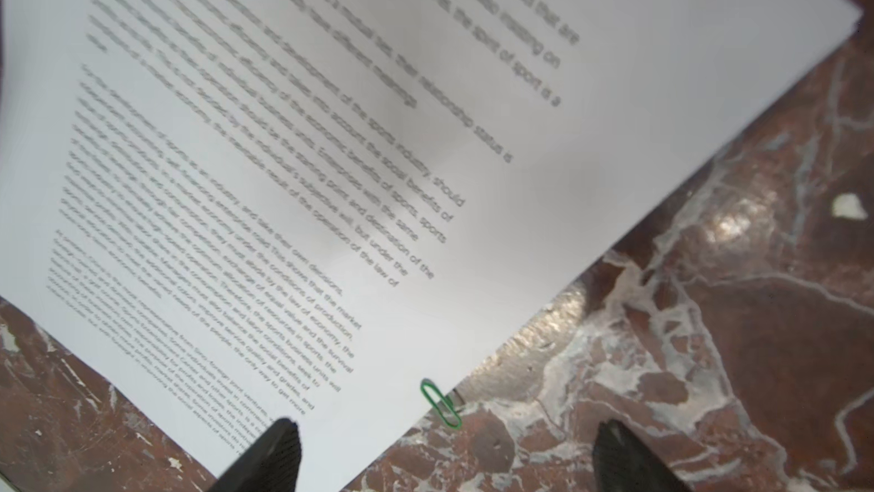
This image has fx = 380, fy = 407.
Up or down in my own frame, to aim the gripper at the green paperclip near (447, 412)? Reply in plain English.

Shift down.

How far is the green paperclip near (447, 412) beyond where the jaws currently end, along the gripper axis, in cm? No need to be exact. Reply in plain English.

The green paperclip near (447, 412) is 4 centimetres ahead.

